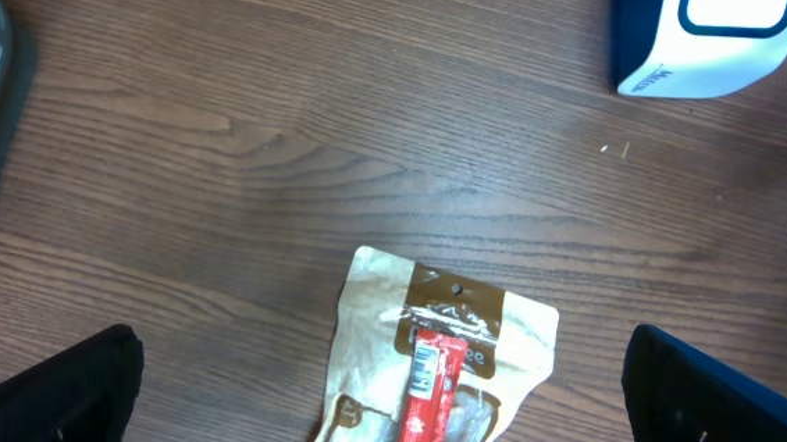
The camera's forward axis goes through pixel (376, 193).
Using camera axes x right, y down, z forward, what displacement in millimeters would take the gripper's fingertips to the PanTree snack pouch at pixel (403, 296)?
(21, 41, 232)

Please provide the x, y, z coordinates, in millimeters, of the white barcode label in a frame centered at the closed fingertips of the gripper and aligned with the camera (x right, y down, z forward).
(34, 75, 215)

